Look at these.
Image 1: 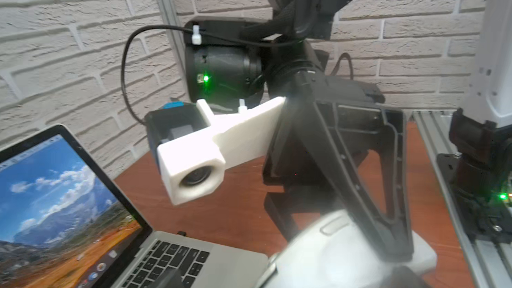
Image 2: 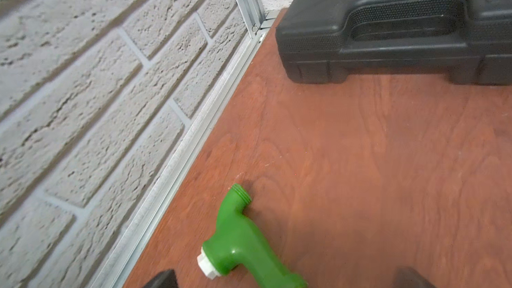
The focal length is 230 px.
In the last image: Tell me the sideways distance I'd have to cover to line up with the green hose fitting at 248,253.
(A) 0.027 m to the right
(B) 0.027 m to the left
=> (B)
